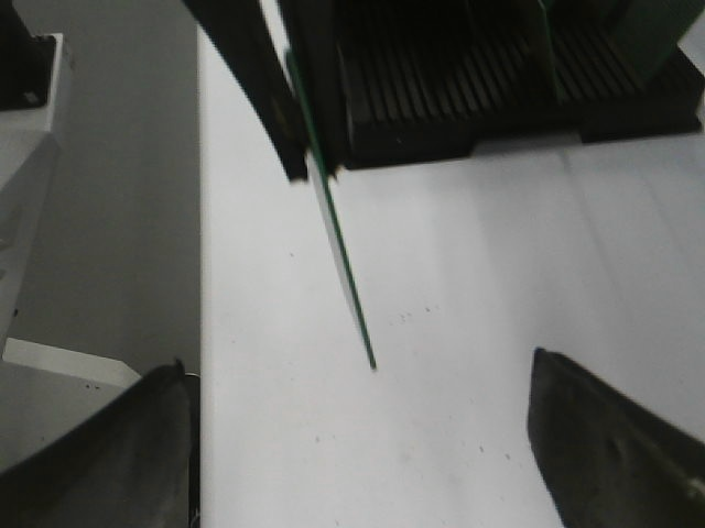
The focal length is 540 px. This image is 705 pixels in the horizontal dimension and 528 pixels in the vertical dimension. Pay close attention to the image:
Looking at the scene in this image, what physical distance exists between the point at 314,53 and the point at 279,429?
0.233 metres

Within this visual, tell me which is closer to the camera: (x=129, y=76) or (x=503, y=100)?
(x=503, y=100)

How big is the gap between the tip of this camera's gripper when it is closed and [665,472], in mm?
60

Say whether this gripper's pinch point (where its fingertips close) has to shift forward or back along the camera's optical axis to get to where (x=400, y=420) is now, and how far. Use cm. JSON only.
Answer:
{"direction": "forward", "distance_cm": 19.1}

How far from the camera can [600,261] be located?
0.361m

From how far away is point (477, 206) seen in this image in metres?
0.382

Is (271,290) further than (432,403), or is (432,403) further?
(271,290)

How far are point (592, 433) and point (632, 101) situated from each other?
365 mm

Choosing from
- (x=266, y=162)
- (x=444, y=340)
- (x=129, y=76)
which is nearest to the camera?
(x=444, y=340)

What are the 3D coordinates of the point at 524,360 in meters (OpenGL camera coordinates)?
(0.105, -0.065, -0.326)

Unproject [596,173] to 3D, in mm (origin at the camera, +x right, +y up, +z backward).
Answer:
(180, 57, -397)

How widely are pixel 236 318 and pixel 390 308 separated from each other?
97mm

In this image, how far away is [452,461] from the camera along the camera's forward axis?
297 mm

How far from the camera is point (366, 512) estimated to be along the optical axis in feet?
0.931

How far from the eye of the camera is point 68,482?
7.3 cm

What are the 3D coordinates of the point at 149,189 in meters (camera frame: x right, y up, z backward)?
(-0.482, 0.149, -1.315)

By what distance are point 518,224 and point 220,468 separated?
0.799 ft

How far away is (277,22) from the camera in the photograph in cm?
47.3

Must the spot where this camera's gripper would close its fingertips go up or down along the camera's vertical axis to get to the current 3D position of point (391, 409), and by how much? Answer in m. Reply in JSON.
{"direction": "down", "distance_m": 0.059}

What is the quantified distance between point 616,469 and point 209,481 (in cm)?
25.3

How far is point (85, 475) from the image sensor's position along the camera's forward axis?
75 millimetres

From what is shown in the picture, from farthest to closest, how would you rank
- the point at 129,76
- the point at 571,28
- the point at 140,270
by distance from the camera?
the point at 129,76 > the point at 140,270 > the point at 571,28

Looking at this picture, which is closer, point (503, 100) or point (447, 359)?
point (447, 359)

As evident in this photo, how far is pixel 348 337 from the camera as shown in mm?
332

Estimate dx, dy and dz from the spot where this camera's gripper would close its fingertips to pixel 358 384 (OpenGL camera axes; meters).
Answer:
(0.003, -0.046, -0.201)

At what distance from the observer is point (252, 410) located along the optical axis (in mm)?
309

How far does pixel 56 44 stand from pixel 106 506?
1.561 feet
